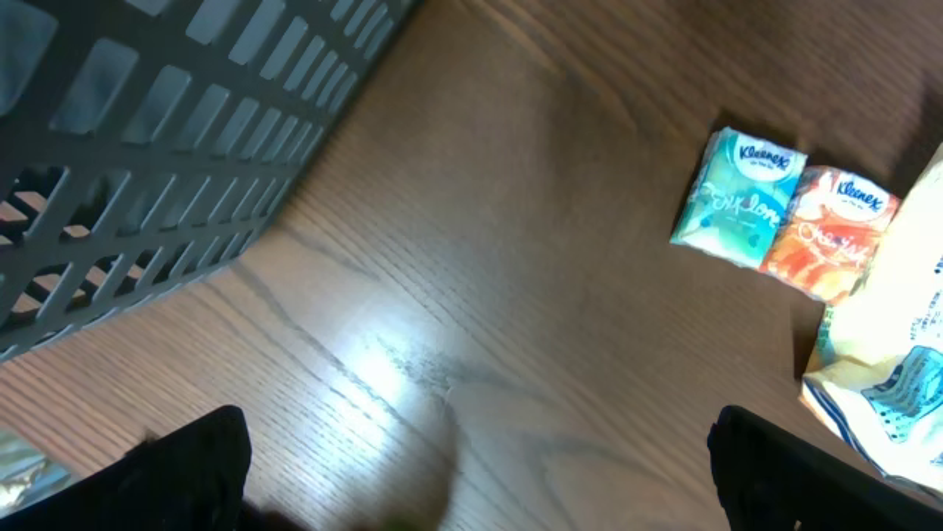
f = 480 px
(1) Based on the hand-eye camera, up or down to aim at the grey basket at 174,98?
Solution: up
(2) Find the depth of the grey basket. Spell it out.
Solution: one hundred fifty-two millimetres
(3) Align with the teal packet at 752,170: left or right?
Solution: right
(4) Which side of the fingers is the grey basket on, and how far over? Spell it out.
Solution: ninety-five millimetres to the left
